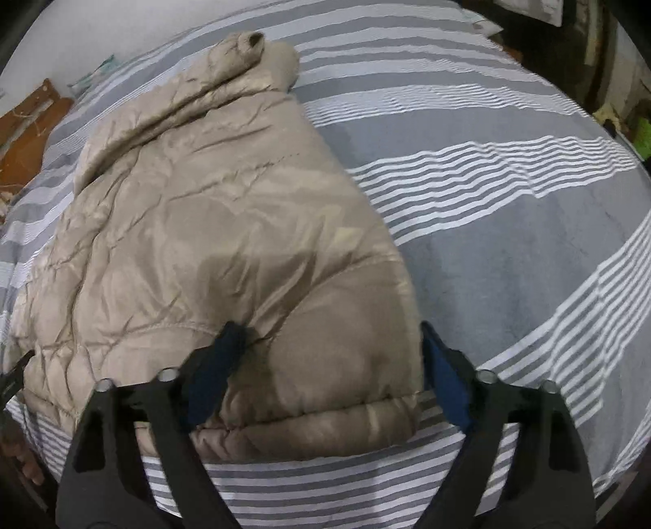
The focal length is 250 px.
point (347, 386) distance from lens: 9.2 centimetres
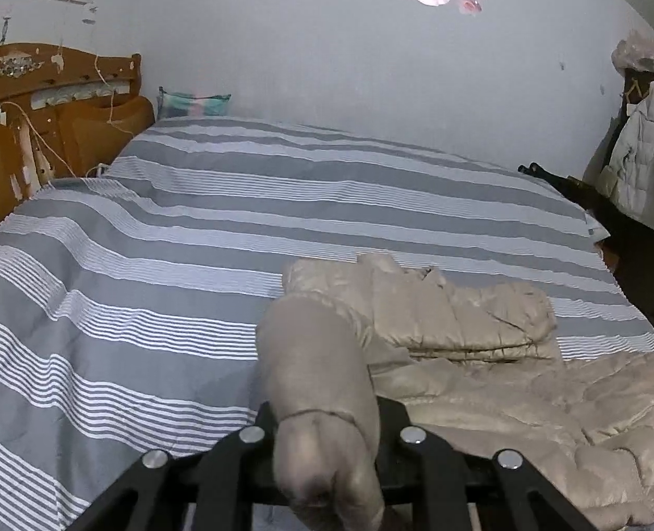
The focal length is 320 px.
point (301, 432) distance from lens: 6.9 centimetres
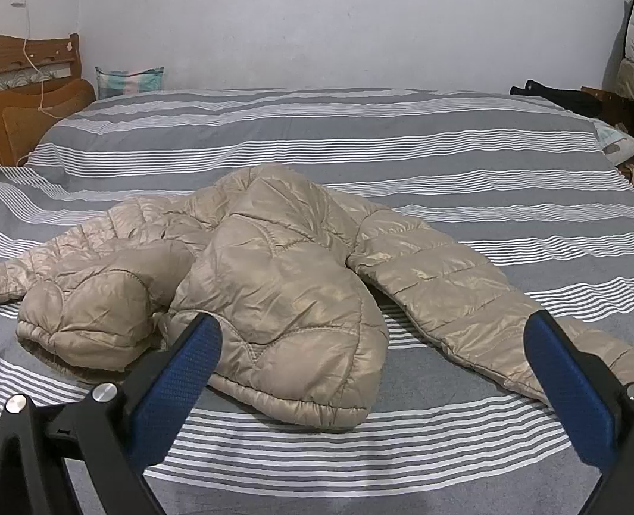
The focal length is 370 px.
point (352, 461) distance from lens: 26.7 centimetres
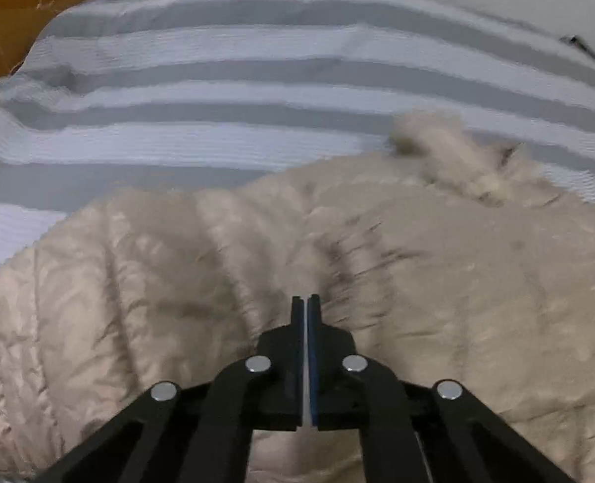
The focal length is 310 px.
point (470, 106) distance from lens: 47.6 centimetres
